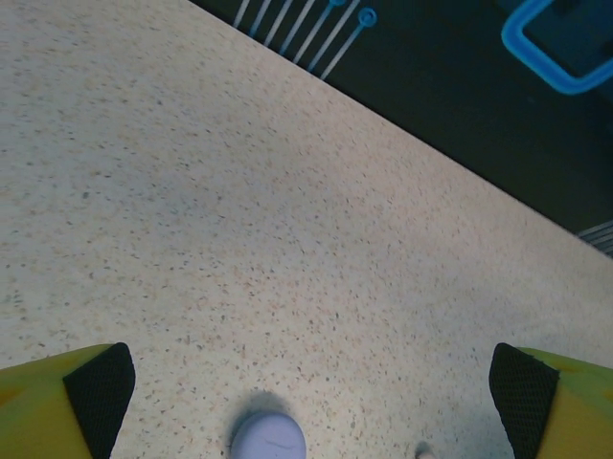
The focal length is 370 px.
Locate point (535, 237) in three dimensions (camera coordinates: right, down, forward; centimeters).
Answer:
(33.7, 1.3, 54.3)

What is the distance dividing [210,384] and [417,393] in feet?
0.607

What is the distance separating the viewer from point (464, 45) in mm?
382

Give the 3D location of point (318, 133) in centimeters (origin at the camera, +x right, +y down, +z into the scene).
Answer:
(1.3, -10.1, 39.5)

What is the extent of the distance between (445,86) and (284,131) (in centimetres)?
20.0

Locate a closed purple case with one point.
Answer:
(268, 438)

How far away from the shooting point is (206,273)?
275 mm

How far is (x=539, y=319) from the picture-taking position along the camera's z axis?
0.465m

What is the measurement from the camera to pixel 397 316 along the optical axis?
0.351 metres

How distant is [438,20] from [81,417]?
418mm

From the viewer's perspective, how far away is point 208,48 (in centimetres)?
36.4

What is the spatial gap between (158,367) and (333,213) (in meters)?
0.202

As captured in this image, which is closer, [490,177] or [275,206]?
[275,206]

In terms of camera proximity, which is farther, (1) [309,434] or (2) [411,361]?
(2) [411,361]

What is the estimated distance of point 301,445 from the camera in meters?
0.240

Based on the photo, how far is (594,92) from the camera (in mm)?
403

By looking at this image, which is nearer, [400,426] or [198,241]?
[198,241]

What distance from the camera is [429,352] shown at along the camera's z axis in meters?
0.352
